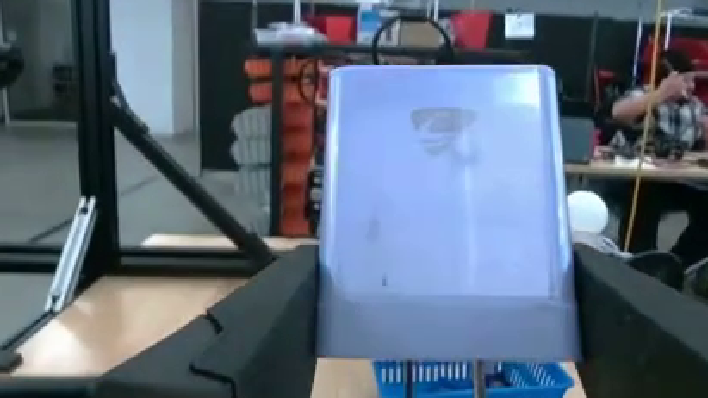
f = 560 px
<question>Wider than 6.4 centimeters? I mean the light blue block. Reply YES or NO.</question>
<answer>NO.</answer>
